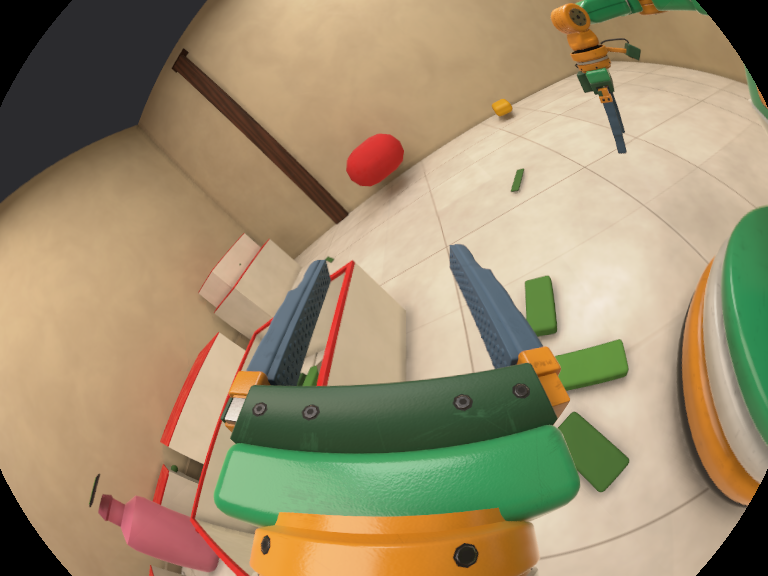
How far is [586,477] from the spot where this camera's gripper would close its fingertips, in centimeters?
41.1

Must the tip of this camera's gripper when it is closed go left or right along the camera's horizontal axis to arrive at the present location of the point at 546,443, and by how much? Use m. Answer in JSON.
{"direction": "right", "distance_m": 0.031}

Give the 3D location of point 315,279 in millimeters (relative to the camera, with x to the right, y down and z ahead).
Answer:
(-39, -5, 142)

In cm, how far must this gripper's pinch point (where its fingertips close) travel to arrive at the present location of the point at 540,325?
41.5

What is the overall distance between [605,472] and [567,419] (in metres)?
0.115

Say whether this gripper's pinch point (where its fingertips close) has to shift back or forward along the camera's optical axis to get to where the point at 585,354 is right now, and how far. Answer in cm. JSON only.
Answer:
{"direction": "forward", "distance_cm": 16.6}

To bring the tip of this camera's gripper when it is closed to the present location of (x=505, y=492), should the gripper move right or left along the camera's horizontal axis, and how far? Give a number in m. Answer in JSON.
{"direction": "right", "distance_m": 0.020}

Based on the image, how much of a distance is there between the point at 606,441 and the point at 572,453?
2.23 inches

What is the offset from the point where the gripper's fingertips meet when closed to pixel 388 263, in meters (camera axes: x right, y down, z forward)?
(0.016, -0.089, 0.932)

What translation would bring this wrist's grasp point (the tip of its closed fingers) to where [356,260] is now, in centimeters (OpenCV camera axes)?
(-15.2, -13.2, 120.5)

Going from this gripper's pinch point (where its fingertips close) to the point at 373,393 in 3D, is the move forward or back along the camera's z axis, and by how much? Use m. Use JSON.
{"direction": "back", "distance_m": 0.107}

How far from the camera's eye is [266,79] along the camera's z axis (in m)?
1.425

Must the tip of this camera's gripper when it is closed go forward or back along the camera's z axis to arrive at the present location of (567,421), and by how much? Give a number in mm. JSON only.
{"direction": "forward", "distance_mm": 123}

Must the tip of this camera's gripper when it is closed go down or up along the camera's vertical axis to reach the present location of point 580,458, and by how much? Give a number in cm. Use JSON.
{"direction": "down", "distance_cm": 26.7}

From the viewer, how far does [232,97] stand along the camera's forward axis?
4.896 feet

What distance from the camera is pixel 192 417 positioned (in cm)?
89.3

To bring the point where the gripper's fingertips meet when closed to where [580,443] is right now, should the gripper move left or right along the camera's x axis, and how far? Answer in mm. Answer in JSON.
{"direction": "right", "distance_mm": 292}

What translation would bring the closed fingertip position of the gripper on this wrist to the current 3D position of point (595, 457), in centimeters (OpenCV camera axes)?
(30.4, 26.2, 5.3)

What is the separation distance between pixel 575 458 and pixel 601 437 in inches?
1.98

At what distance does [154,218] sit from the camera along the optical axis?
5.013 feet
